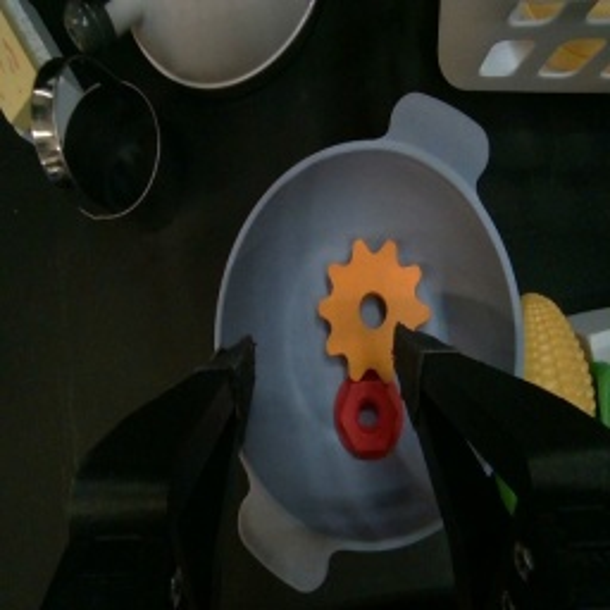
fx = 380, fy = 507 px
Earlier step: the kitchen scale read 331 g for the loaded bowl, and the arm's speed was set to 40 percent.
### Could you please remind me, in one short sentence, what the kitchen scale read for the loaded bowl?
The kitchen scale read 331 g.

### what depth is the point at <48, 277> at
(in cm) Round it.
~24 centimetres

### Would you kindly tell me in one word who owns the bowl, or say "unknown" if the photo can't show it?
Unknown

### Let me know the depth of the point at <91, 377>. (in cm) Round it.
~23 centimetres

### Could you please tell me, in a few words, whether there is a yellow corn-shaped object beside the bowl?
Yes, there is.

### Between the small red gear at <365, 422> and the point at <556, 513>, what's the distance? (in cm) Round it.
~11 centimetres

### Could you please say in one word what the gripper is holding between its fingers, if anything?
Nothing

